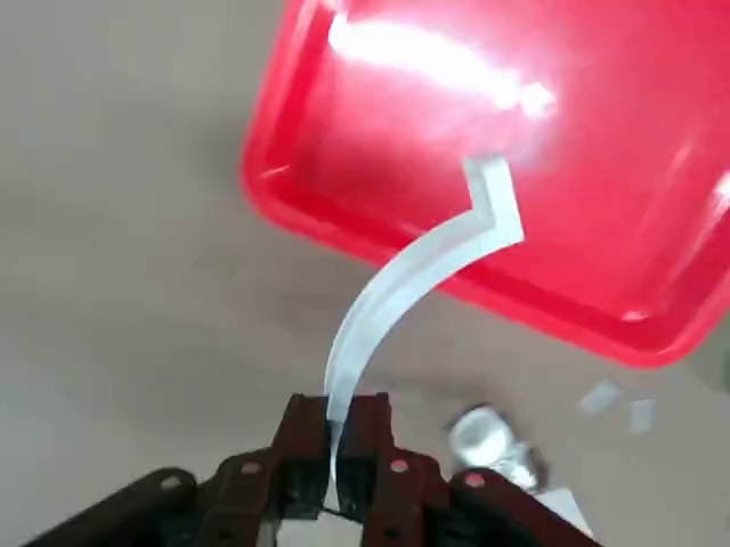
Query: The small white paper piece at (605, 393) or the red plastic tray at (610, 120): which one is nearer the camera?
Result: the red plastic tray
